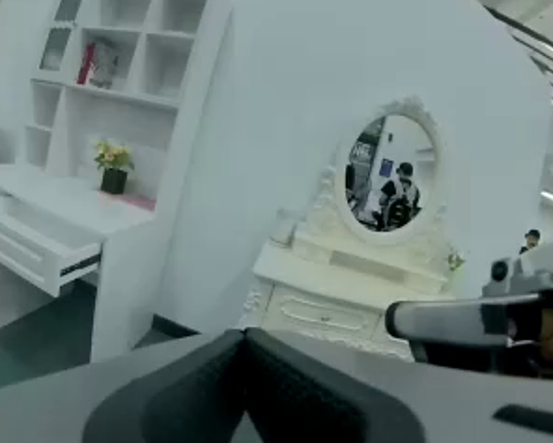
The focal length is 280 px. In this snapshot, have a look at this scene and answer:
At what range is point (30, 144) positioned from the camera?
4.186 feet

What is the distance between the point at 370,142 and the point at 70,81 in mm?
1615

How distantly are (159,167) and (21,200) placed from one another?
71.9 centimetres

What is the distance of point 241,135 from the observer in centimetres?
138.6

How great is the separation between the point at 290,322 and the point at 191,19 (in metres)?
1.59

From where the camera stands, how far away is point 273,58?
51.54 inches

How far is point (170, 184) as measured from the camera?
1.29 meters

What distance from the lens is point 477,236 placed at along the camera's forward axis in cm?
140.6

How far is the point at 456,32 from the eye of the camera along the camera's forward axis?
1232mm

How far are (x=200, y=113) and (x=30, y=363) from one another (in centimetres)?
150.3

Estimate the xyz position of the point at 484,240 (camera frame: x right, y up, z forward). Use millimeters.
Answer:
(1156, -118, 1407)

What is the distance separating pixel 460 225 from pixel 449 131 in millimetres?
494

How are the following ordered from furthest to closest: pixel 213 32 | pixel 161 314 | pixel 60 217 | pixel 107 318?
1. pixel 161 314
2. pixel 213 32
3. pixel 107 318
4. pixel 60 217

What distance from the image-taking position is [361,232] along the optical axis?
138.2 centimetres

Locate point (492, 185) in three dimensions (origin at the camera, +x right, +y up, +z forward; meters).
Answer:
(1.182, 0.173, 1.358)

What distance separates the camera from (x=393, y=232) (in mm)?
1391

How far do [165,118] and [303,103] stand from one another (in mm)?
742

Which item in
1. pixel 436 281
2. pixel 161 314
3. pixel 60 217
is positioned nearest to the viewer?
pixel 60 217

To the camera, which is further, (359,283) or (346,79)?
(346,79)

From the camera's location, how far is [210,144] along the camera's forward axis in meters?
1.40

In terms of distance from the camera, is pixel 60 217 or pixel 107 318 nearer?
pixel 60 217

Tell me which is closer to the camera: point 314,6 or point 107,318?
point 107,318

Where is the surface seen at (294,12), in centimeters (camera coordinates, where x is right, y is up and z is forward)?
(11.7, 109.2, 125.8)
